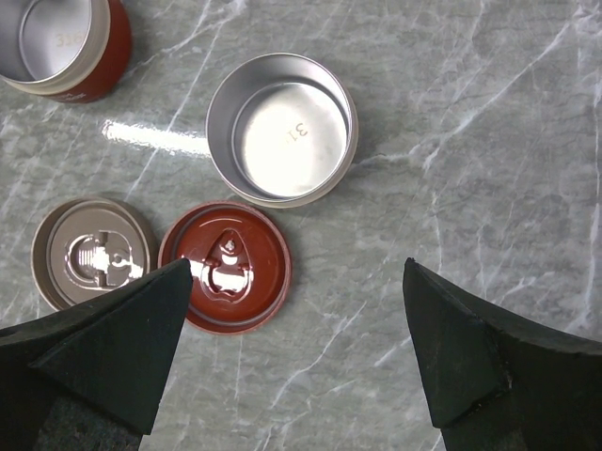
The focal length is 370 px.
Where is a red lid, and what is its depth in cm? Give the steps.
Location: (235, 248)
Edges: (197, 206), (260, 324)
Apparent span = sqrt((260 - 197)**2 + (324 - 206)**2) = 134 px
Physical span ~ 11.7 cm
Depth = focal length * physical span / apparent span = 370 * 11.7 / 134 = 32.3 cm
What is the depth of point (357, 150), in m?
0.319
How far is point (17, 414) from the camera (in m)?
0.064
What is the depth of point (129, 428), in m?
0.100
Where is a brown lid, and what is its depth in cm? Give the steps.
Location: (95, 244)
Edges: (32, 269), (147, 222)
Apparent span = sqrt((147 - 32)**2 + (269 - 222)**2) = 124 px
Physical span ~ 11.7 cm
Depth = focal length * physical span / apparent span = 370 * 11.7 / 124 = 34.9 cm
